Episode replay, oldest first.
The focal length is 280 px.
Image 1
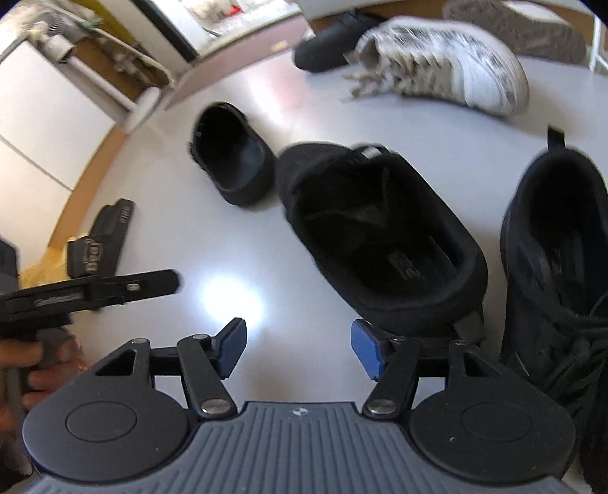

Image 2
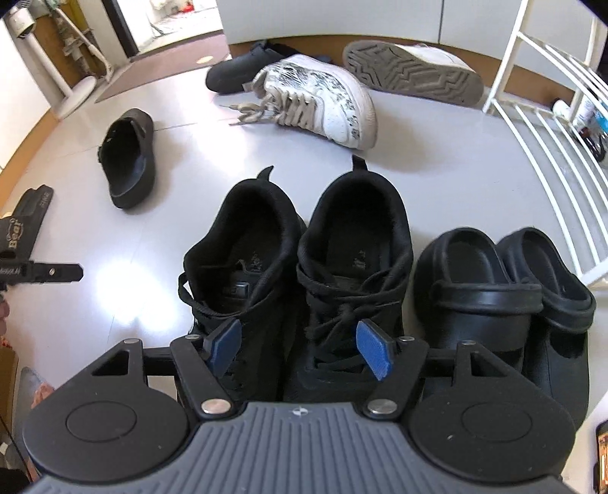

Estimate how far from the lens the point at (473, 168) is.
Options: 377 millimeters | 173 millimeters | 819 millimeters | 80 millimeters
377 millimeters

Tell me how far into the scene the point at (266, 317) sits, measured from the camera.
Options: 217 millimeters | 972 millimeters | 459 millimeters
217 millimeters

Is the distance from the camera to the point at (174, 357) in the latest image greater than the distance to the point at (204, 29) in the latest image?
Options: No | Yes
No

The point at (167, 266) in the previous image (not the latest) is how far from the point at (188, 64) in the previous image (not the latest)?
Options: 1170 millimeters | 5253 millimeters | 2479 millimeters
1170 millimeters

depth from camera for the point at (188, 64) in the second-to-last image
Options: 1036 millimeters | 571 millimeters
1036 millimeters

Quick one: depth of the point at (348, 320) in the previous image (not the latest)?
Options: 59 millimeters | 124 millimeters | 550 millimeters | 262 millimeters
262 millimeters

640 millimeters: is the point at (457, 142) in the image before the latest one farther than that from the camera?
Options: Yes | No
No

